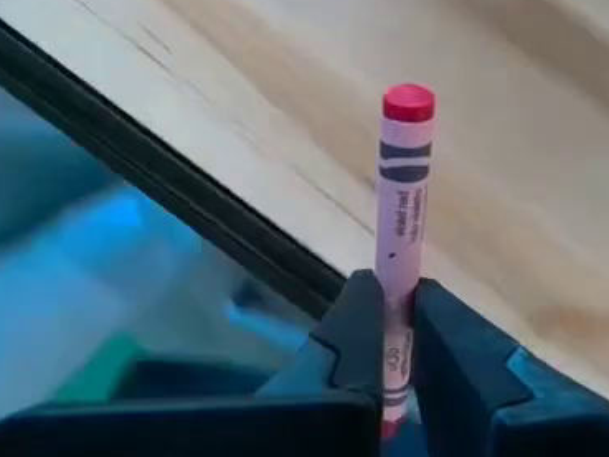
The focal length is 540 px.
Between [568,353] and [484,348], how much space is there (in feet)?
0.303

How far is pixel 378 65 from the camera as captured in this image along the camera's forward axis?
12.9cm

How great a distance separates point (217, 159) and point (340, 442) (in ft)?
0.445

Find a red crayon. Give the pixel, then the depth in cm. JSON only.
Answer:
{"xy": [401, 198], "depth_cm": 9.0}

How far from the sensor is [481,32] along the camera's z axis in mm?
116

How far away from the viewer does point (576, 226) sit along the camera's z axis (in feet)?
0.421

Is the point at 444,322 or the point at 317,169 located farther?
the point at 317,169

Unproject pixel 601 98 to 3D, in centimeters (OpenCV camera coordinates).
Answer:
(6.6, -2.9, 11.2)

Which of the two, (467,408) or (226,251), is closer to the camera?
(467,408)

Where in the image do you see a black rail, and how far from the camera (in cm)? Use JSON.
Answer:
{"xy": [151, 157], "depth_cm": 17.3}

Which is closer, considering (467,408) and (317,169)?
(467,408)

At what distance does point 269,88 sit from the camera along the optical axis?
144 mm

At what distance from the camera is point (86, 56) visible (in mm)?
164

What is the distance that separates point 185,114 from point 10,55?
6.3cm

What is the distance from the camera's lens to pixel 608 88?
0.110m

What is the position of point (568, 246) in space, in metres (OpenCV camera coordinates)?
(0.068, 0.005, 0.132)

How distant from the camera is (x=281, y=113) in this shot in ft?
0.481

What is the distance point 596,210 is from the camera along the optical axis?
12.4 centimetres

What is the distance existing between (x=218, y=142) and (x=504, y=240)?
8.6 centimetres
